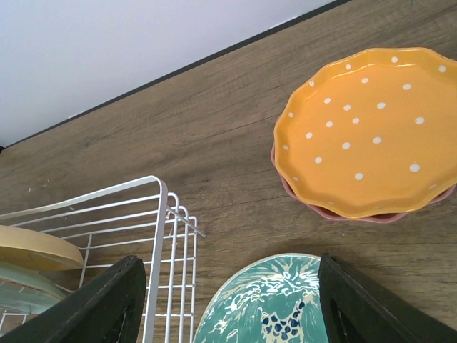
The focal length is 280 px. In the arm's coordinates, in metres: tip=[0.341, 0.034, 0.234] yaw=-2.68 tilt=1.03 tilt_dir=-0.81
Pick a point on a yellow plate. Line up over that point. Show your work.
Yellow plate: pixel (365, 136)
Where the gripper would land: (331, 309)
Offset right in the image ≈ 0.067 m
Offset up in the image ≈ 0.160 m
Image right, in the arm's axes = (cos(yaw), sin(yaw)) = (cos(-2.68), sin(-2.68)) = (-0.895, -0.445)
Image up, in the arm's axes = (-sin(yaw), cos(yaw)) = (0.445, -0.895)
Move = offset right × image right + offset up × image up = 0.067 × (-0.895, -0.445) + 0.160 × (0.445, -0.895) = (0.011, -0.173) m
Goal = tip + move = (0.341, 0.034) + (0.011, -0.173) = (0.352, -0.139) m
Distance to move = √(0.011² + (-0.173)²) = 0.173 m
Already lined up (within 0.02 m)? 0.173 ≥ 0.02, so no
